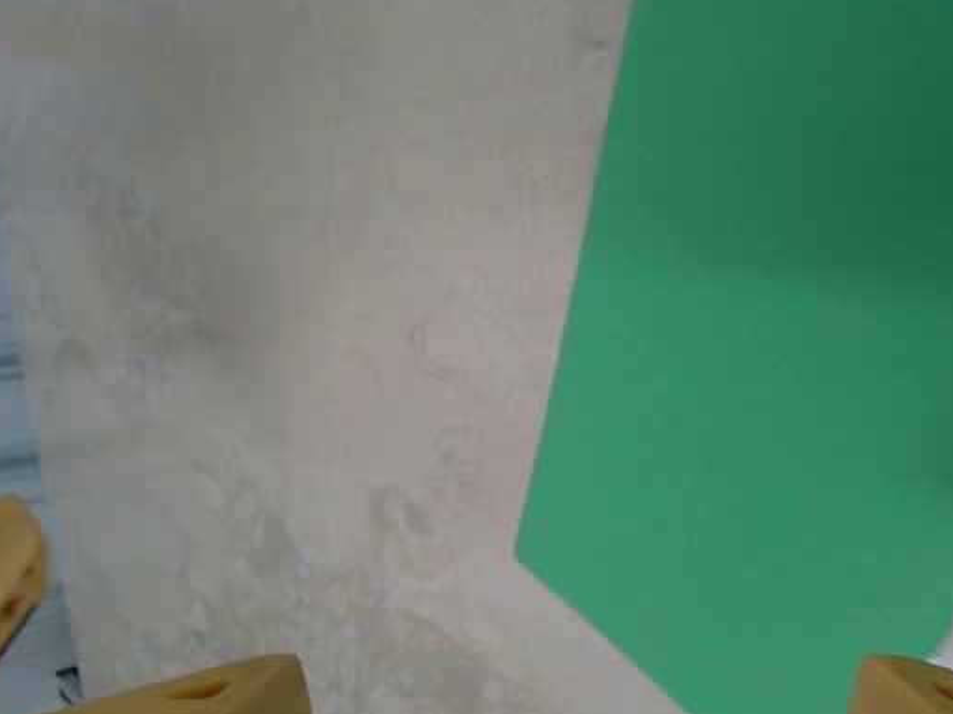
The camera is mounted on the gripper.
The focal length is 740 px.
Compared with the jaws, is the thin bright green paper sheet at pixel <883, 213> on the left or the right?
Confirmed: right.

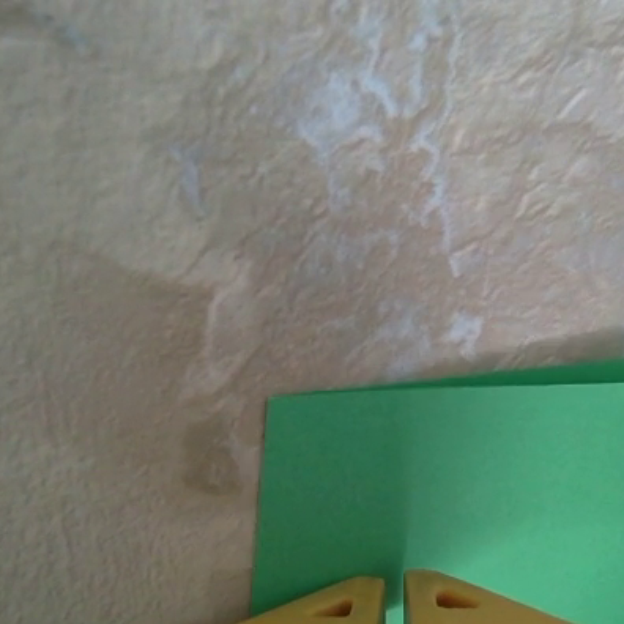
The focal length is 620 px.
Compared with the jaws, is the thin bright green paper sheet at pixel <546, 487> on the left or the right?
Confirmed: right.

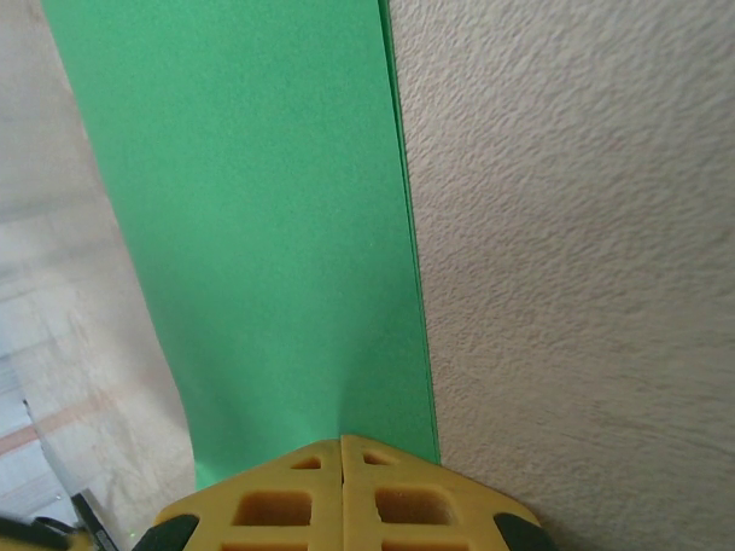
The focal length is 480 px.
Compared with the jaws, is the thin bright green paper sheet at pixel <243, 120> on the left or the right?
Confirmed: left.

